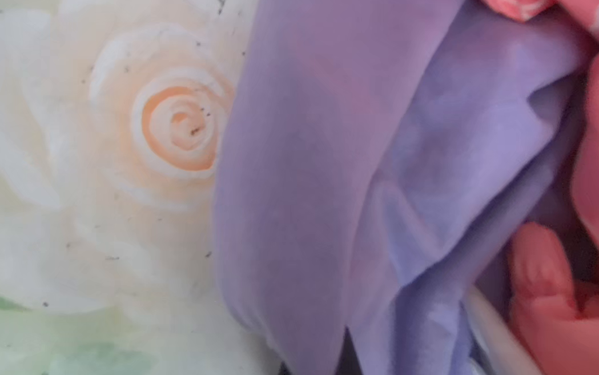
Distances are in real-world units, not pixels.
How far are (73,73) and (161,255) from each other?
2.19 inches

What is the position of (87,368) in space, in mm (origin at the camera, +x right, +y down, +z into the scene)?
(-60, 47, 121)

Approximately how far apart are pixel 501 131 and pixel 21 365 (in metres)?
0.153

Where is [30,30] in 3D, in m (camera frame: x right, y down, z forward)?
(-0.074, -0.041, 0.105)

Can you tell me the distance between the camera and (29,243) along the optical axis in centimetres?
11.2

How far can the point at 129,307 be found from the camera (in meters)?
0.123

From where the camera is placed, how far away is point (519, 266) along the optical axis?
0.463ft

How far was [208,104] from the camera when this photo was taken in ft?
0.405

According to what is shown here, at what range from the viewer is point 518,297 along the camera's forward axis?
0.454ft

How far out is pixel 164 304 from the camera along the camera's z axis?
12.7cm

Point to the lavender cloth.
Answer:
(306,159)

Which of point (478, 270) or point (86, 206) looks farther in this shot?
point (478, 270)

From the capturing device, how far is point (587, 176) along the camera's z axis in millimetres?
119

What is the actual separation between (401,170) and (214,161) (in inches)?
2.42

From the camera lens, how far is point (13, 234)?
0.111m

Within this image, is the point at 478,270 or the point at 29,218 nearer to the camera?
the point at 29,218

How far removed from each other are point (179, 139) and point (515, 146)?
0.109 m
